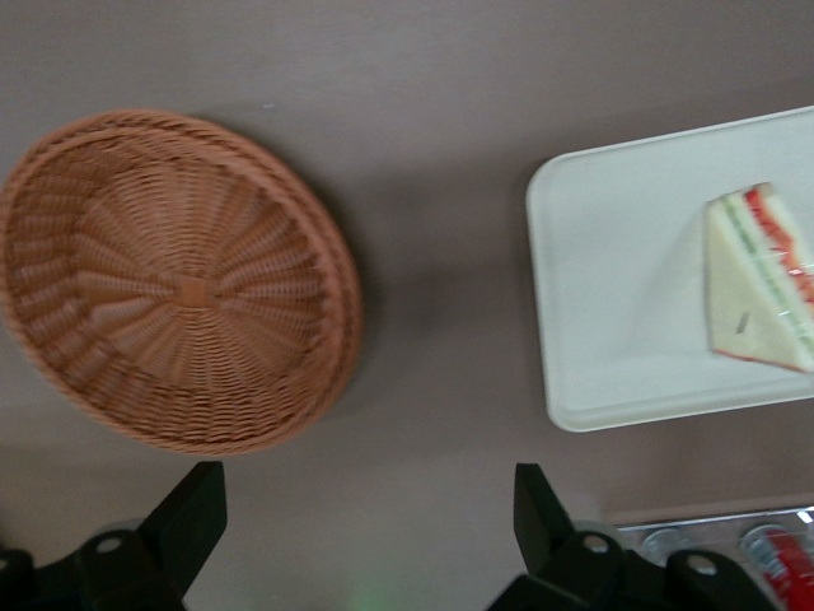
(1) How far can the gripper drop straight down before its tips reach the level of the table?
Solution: The drop is 27.7 centimeters.
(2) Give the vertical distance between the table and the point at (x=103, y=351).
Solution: It's 1.8 centimeters up.
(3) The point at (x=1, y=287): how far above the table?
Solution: It's 5.4 centimeters up.
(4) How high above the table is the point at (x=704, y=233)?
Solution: It's 0.0 centimeters up.
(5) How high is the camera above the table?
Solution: It's 40.5 centimeters up.
